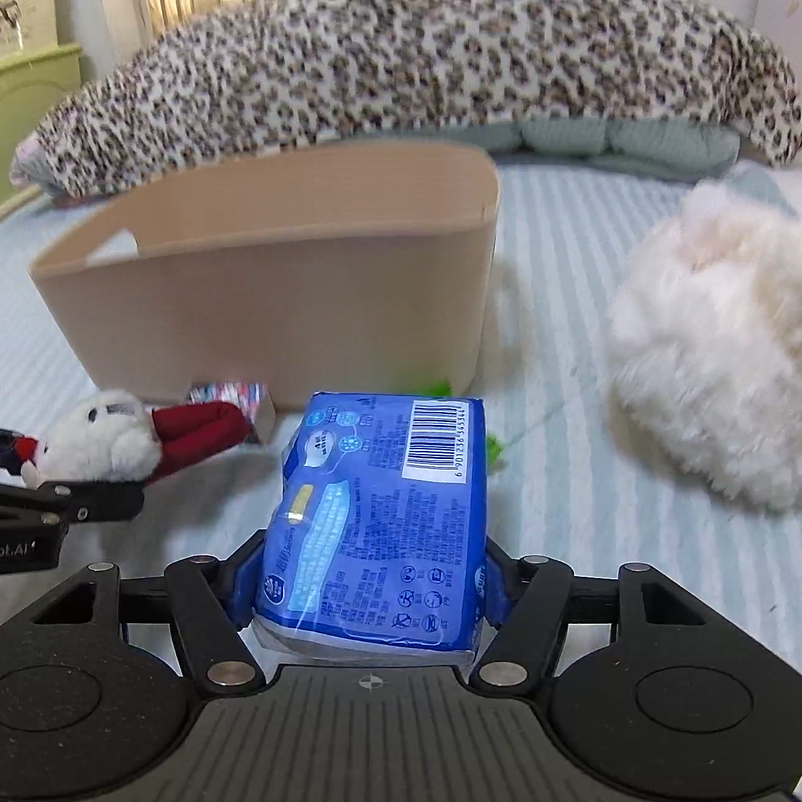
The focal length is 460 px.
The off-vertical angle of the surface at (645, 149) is 35 deg.
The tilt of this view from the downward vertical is 45 deg.
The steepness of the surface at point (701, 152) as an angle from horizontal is 78 deg.
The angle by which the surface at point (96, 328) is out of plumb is 3 deg.
